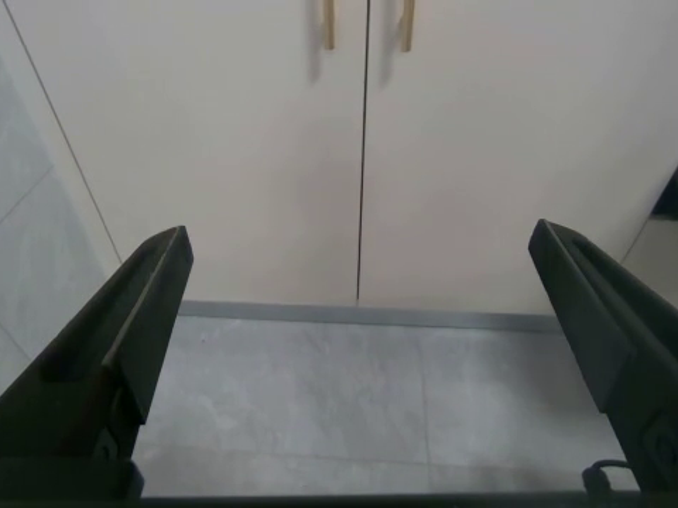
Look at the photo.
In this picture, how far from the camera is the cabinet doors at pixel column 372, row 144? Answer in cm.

58 centimeters

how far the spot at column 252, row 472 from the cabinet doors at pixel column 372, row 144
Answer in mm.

519 millimeters

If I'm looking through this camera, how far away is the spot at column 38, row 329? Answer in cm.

61 centimeters

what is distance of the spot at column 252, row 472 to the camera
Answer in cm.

70 centimeters

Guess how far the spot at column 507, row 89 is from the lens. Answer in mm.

526 millimeters

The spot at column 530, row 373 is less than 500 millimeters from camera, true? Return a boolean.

false

